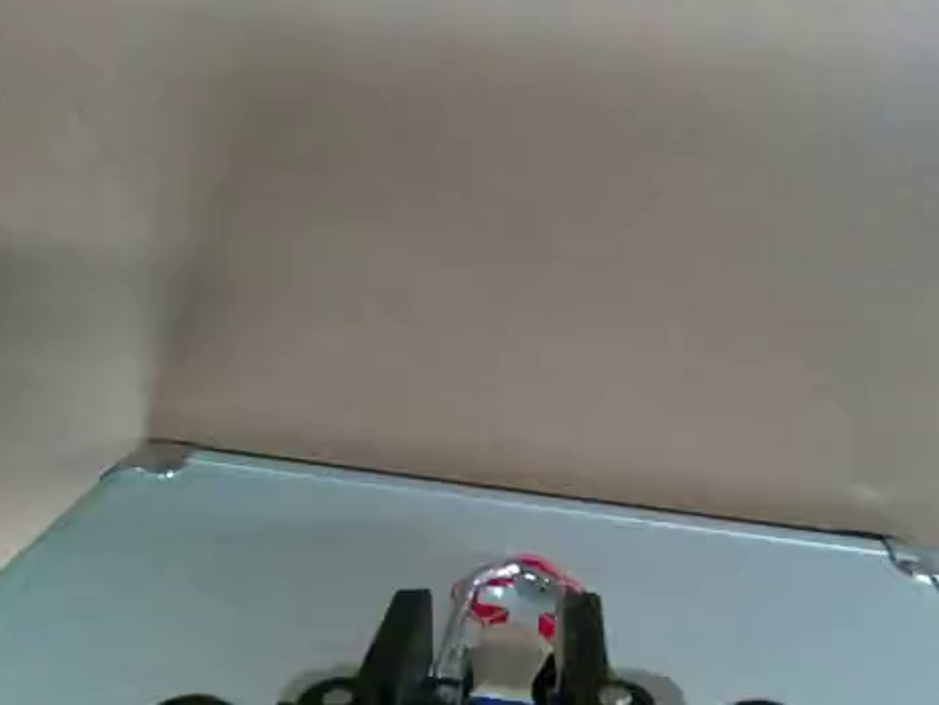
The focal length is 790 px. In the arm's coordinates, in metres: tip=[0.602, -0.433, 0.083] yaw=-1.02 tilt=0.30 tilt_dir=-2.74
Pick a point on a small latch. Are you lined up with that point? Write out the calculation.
Small latch: at (509, 606)
Where the gripper would land: (502, 619)
Offset right in the image ≈ -0.001 m
Offset up in the image ≈ -0.011 m
Image right, in the arm's axes = (cos(yaw), sin(yaw)) = (cos(-1.02), sin(-1.02)) = (0.523, -0.852)
Image up, in the arm's axes = (-sin(yaw), cos(yaw)) = (0.852, 0.523)
Move = offset right × image right + offset up × image up = -0.001 × (0.523, -0.852) + (-0.011) × (0.852, 0.523) = (-0.010, -0.005) m
Goal = tip + move = (0.602, -0.433) + (-0.010, -0.005) = (0.592, -0.438) m
Length of the move = √((-0.010)² + (-0.005)²) = 0.011 m
Lined up (within 0.02 m)? 0.011 < 0.02, so yes
